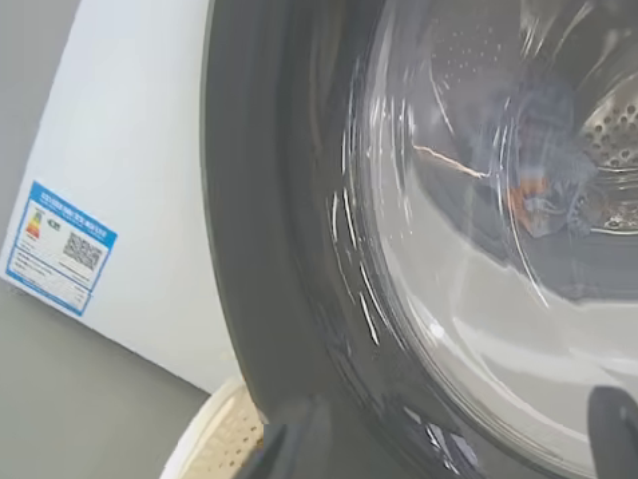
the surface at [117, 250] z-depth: 562 mm
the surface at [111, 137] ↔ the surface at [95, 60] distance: 52 mm
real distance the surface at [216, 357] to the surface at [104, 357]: 107 mm
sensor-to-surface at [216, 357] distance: 596 mm
